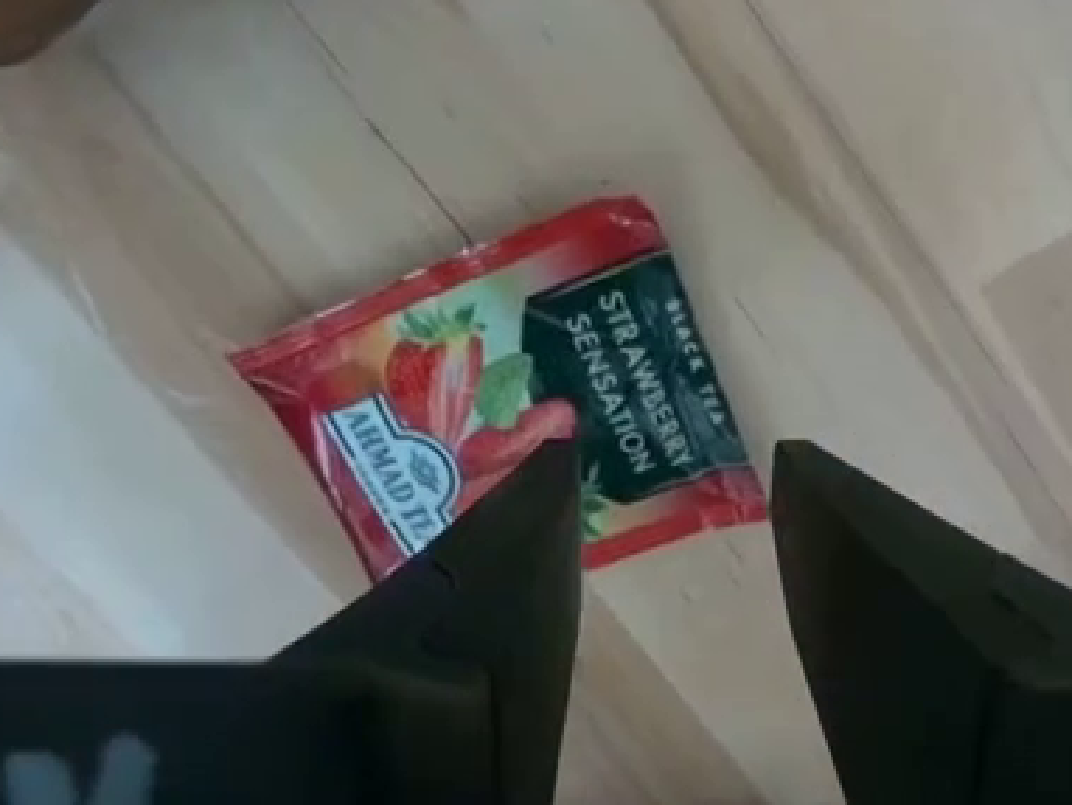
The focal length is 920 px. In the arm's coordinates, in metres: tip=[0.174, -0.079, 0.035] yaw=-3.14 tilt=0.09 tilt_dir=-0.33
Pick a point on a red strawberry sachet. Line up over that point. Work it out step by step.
Red strawberry sachet: pixel (503, 388)
Where the gripper would land: (676, 339)
Error right in the picture ≈ -0.029 m
Error up in the picture ≈ -0.010 m
Picture right, in the arm's axes = (cos(yaw), sin(yaw)) = (cos(-3.14), sin(-3.14)) = (-1.000, -0.002)
Picture up, in the arm's axes = (-sin(yaw), cos(yaw)) = (0.002, -1.000)
Move = error right · picture right + error up · picture up = -0.029 · (-1.000, -0.002) + (-0.010) · (0.002, -1.000) = (0.029, 0.010) m
Target = tip + move = (0.174, -0.079) + (0.029, 0.010) = (0.203, -0.069) m
Length of the move = √(0.029² + 0.010²) = 0.031 m
Lined up to begin with (within 0.02 m)? 0.031 ≥ 0.02, so no
